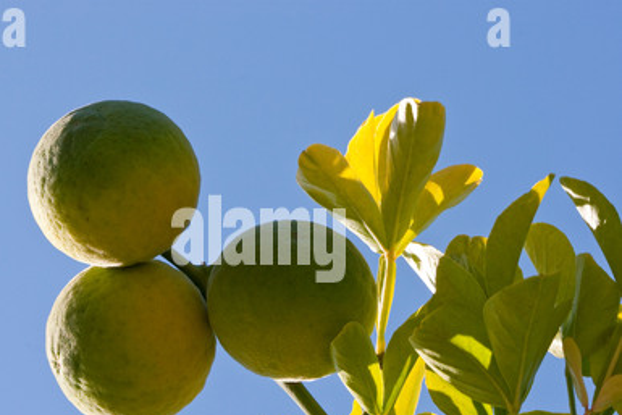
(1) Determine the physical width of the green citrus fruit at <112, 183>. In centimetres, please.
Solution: 4.3 cm
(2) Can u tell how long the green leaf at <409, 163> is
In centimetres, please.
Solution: 3.5 cm
